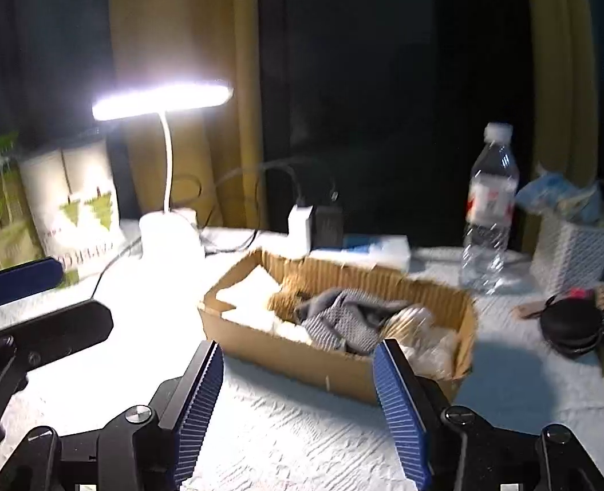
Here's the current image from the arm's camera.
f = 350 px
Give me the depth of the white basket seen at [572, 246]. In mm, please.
370 millimeters
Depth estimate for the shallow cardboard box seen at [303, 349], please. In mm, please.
285 millimeters
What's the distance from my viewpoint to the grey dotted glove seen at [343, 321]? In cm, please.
32.9 centimeters
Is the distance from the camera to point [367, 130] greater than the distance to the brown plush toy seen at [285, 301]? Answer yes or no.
Yes
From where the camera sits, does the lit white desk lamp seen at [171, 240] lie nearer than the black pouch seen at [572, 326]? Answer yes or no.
No
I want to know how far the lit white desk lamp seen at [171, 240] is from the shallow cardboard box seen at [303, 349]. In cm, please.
31.2 centimeters
